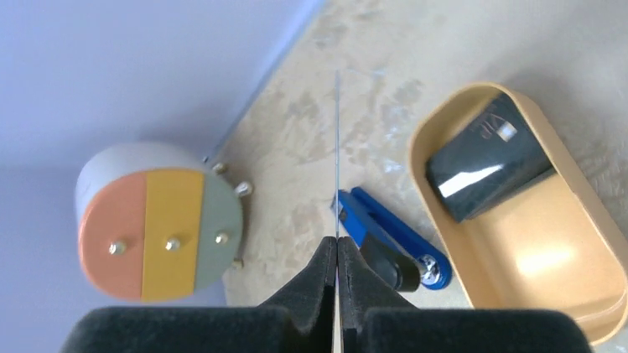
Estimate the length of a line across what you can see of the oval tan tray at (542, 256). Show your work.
Real span ≈ 10.6 cm
Edges: (454, 267), (586, 180)
Span in the image = sqrt((586 - 454)^2 + (267 - 180)^2) = 158 px
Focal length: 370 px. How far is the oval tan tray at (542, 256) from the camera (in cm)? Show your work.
Depth = focal length * real span / span in the image = 370 * 10.6 / 158 = 24.8 cm
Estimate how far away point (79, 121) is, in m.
0.61
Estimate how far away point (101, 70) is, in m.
0.52
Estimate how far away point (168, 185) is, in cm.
52.9
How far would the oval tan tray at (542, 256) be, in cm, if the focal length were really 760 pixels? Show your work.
Depth = focal length * real span / span in the image = 760 * 10.6 / 158 = 51.0 cm
